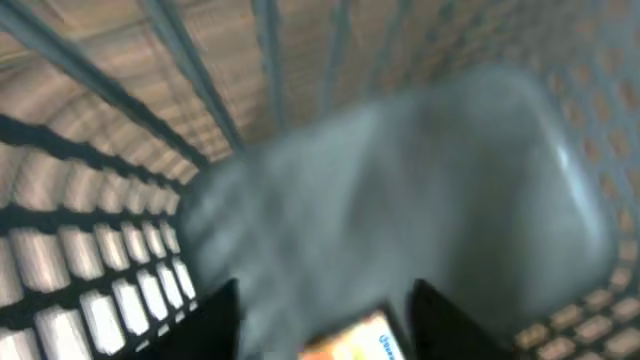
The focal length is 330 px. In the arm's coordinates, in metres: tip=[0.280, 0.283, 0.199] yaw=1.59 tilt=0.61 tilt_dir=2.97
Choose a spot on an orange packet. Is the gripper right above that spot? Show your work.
Orange packet: at (355, 343)
Going straight down, the gripper lands at: (291, 249)
Gap right in the picture ≈ 0.050 m
Gap up in the picture ≈ -0.070 m
Picture right, in the arm's axes = (cos(yaw), sin(yaw)) = (cos(1.59), sin(1.59)) = (-0.019, 1.000)
Picture up, in the arm's axes = (-sin(yaw), cos(yaw)) = (-1.000, -0.019)
Move = gap right * picture right + gap up * picture up = 0.050 * (-0.019, 1.000) + (-0.070) * (-1.000, -0.019) = (0.069, 0.051) m
Goal = tip + move = (0.280, 0.283) + (0.069, 0.051) = (0.349, 0.334) m
Length of the move = sqrt(0.069^2 + 0.051^2) = 0.086 m
Lined up (within 0.02 m)? 0.086 >= 0.02, so no
